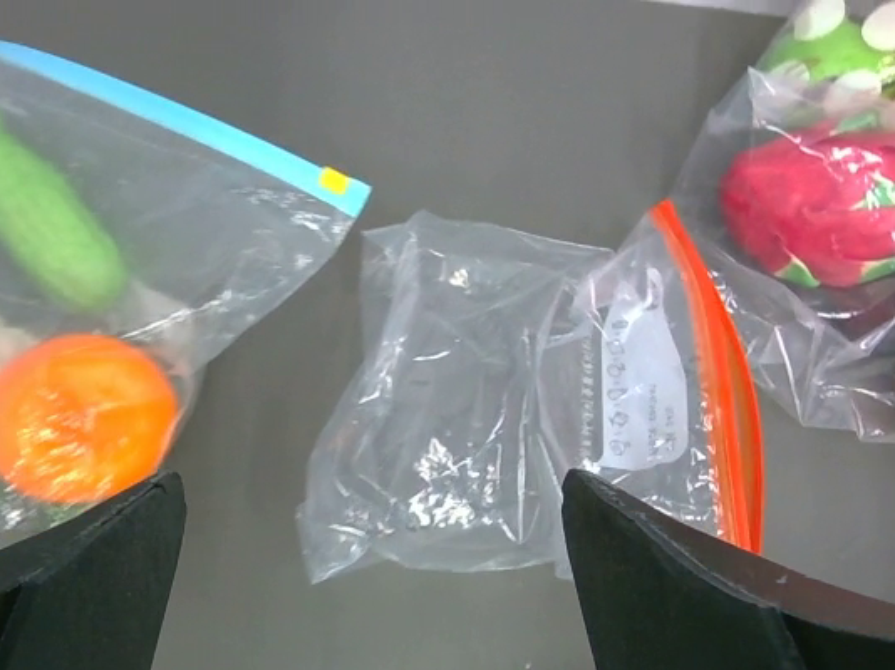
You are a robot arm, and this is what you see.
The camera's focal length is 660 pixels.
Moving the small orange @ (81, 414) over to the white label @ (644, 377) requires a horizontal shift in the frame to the right.
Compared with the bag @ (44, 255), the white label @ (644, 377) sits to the right in the photo.
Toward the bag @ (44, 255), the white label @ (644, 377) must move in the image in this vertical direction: up.
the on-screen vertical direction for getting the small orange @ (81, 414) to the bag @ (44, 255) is up
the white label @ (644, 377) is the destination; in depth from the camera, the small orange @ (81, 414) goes farther
